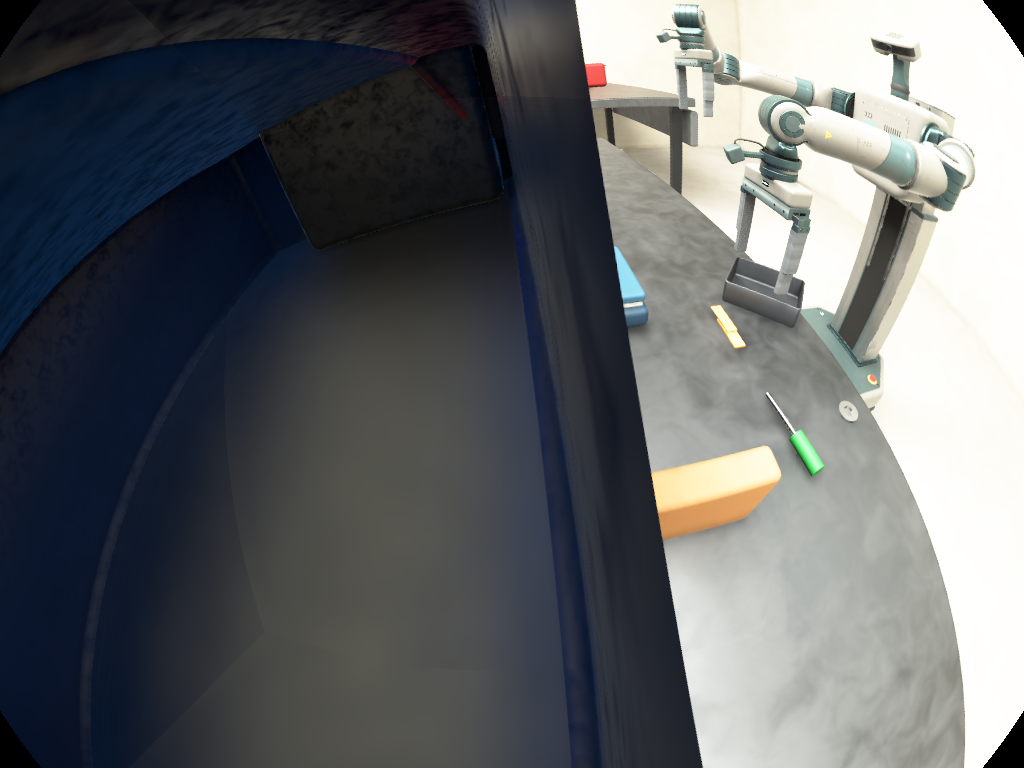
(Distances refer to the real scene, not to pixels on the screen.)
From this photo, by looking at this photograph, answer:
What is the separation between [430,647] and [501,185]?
116.4cm

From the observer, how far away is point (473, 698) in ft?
0.903

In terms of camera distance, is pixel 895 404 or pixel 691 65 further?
pixel 895 404

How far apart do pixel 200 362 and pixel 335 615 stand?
976 mm

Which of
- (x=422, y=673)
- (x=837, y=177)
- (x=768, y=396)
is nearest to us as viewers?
(x=422, y=673)

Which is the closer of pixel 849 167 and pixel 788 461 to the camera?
pixel 788 461

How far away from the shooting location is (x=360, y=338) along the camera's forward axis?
28.01 inches

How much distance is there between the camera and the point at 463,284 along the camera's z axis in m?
0.765

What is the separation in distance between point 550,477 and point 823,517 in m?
0.357

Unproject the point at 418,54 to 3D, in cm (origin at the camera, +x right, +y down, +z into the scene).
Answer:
(-23.7, -83.5, 64.0)

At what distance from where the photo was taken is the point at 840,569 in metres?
0.263

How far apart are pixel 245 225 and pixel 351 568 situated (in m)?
1.467

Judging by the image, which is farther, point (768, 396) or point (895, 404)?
point (895, 404)

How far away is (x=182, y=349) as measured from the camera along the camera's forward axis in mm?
827

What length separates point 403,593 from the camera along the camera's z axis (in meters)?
0.365

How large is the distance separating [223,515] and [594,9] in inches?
207.44

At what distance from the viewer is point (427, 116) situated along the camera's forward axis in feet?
2.741

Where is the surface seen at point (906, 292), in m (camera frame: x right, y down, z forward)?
(1.400, -0.325, 0.721)

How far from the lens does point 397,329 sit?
27.68 inches

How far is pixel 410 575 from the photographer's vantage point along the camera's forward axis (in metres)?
0.380

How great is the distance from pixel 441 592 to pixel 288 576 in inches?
9.20

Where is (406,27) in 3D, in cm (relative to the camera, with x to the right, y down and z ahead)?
(-15.0, -50.6, 32.8)

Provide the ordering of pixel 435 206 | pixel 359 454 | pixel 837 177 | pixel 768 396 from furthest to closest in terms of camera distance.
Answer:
pixel 837 177 → pixel 435 206 → pixel 359 454 → pixel 768 396
